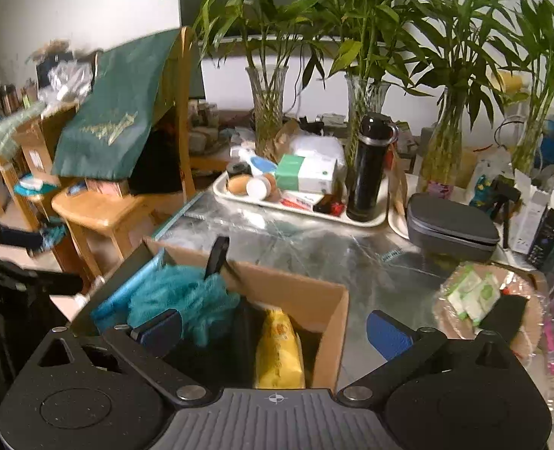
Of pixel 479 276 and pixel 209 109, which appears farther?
pixel 209 109

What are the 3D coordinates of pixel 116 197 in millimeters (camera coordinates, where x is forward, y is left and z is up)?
(779, 496, 93)

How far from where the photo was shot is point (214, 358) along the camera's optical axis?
225 millimetres

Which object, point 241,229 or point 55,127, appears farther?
point 55,127

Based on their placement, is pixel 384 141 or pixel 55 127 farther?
pixel 55 127

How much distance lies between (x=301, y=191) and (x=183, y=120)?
52.3 cm

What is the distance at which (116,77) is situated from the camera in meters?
0.824

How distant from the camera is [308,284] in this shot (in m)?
0.286

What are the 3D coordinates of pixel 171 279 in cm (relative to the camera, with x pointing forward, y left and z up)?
(26.0, 10.3, -5.2)

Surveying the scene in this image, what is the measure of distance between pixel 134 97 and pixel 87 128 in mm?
206

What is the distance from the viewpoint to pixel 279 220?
0.637 meters

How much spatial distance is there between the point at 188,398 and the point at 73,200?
1.008 m

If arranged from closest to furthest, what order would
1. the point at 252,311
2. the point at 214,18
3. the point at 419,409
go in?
the point at 419,409 → the point at 252,311 → the point at 214,18

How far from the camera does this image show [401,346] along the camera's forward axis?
9.2cm

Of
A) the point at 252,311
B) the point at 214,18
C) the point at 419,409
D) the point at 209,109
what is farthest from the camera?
the point at 209,109

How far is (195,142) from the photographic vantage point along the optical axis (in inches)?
43.55

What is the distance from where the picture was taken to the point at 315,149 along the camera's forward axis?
726 millimetres

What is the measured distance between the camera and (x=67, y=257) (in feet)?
2.980

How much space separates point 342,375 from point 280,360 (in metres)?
0.155

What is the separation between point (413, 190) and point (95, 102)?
1113mm

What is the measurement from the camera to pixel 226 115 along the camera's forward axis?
4.258 ft

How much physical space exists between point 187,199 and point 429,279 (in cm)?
85.2

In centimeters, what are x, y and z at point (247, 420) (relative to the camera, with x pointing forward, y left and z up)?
(4.6, 0.6, -3.8)
